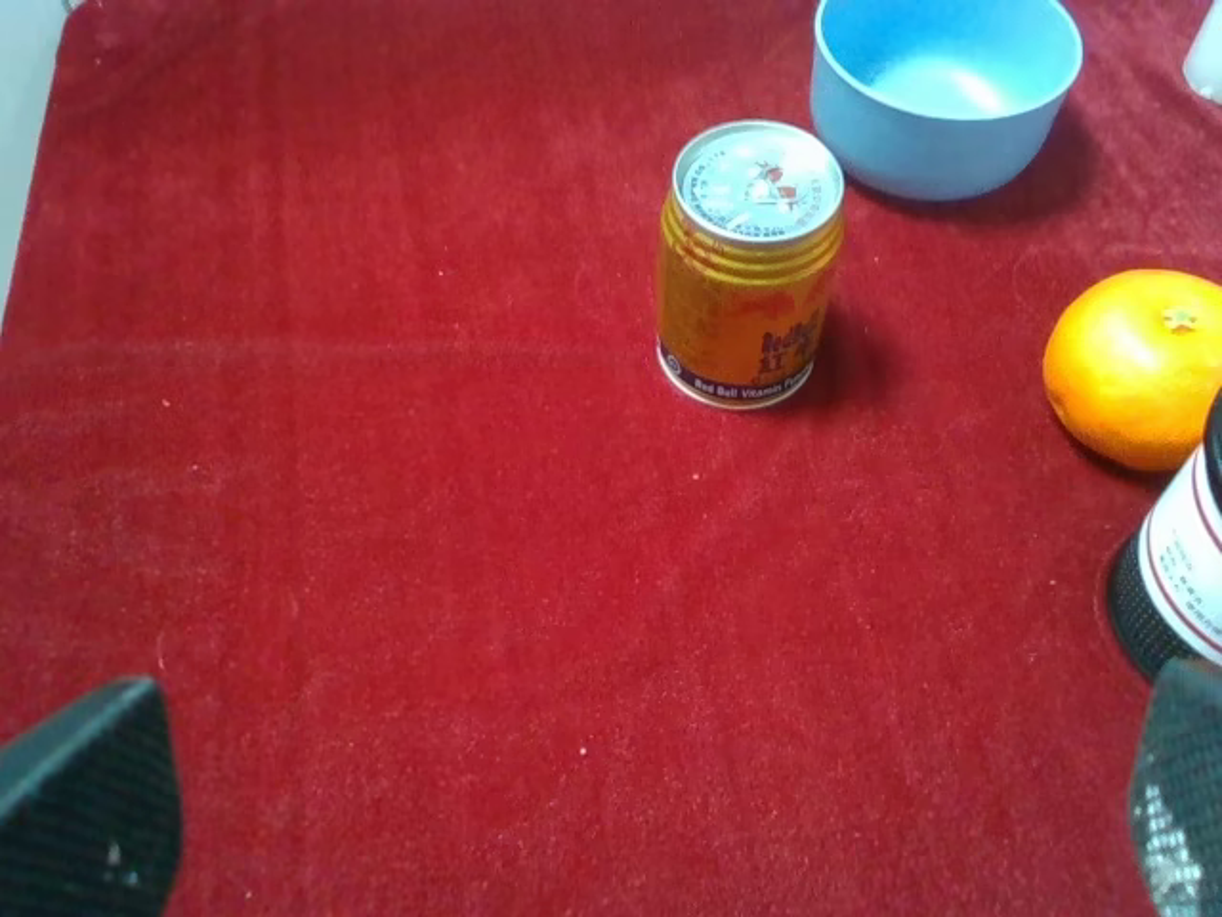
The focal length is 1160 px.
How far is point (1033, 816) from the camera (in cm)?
37.0
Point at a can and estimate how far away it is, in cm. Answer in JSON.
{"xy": [753, 211], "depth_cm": 39.9}
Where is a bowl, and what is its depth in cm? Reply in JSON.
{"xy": [936, 94], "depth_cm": 55.8}
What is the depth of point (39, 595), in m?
0.41
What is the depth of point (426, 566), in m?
0.42
